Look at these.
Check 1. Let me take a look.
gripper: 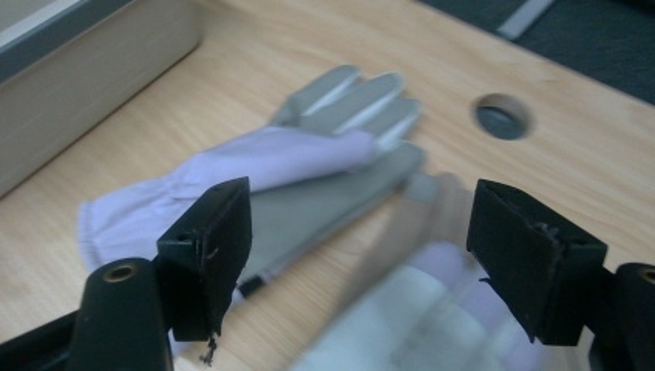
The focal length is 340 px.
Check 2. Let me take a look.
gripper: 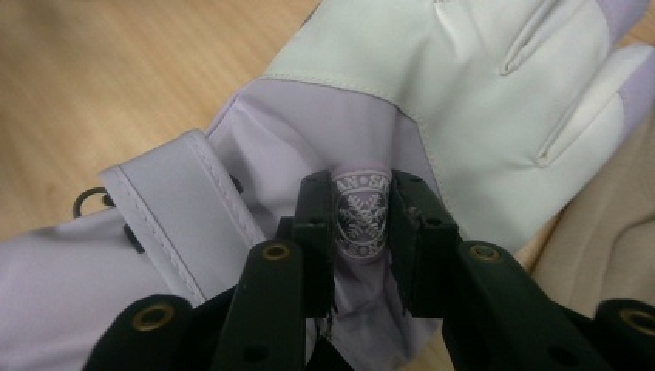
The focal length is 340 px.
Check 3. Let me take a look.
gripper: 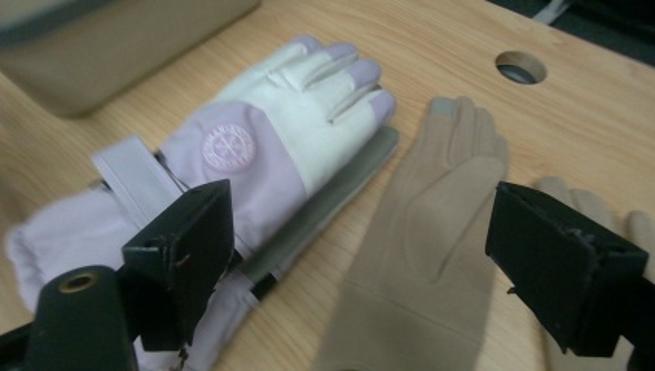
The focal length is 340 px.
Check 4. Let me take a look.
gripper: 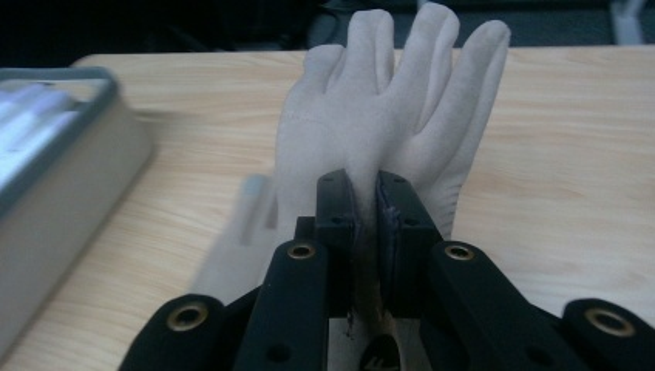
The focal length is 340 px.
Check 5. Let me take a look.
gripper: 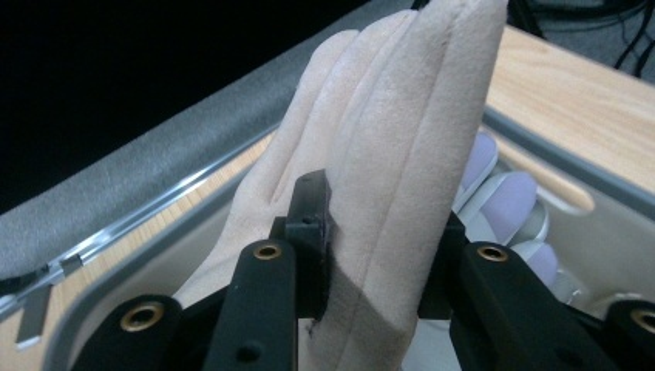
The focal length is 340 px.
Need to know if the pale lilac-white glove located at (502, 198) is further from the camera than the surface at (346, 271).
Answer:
Yes.
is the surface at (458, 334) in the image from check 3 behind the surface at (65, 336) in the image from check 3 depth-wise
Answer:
Yes.
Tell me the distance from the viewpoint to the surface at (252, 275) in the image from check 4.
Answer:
About 25.0 cm.
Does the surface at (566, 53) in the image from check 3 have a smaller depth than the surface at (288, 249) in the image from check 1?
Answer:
No.
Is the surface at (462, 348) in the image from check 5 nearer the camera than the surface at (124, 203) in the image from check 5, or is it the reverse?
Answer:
The surface at (462, 348) in the image from check 5.
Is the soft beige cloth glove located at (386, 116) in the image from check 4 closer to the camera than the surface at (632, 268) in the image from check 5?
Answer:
Yes.
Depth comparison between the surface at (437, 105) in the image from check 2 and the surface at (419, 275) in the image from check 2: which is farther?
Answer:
The surface at (437, 105) in the image from check 2.
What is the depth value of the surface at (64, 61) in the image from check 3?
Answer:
About 24.9 cm.
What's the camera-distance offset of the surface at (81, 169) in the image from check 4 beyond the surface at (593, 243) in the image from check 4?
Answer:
About 5.9 cm.
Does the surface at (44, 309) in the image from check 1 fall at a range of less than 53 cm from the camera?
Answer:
Yes.
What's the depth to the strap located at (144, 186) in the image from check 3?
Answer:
About 17.0 cm.
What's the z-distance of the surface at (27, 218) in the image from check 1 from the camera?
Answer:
About 24.5 cm.
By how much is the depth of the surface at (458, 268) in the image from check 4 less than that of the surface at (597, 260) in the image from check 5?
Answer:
11.6 cm.
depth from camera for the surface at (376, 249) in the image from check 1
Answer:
About 23.1 cm.
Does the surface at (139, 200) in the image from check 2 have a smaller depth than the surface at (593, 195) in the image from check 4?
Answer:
Yes.
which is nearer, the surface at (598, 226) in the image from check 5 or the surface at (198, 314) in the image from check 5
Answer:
The surface at (198, 314) in the image from check 5.
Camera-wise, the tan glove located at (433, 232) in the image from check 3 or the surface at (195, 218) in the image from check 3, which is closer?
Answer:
The surface at (195, 218) in the image from check 3.
